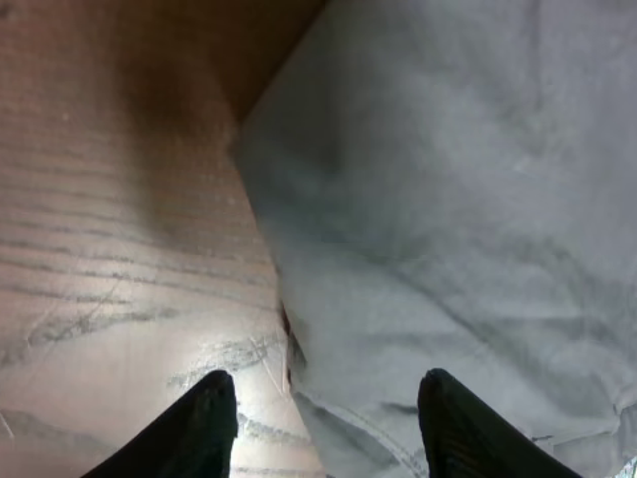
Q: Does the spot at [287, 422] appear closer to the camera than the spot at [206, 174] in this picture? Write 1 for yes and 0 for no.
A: 0
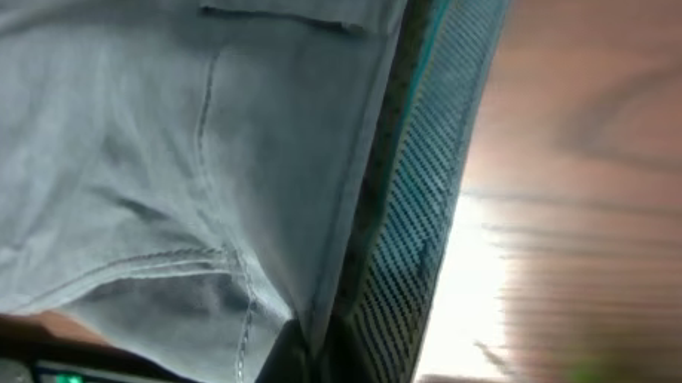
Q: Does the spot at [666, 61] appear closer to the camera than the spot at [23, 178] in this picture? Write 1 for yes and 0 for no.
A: 1
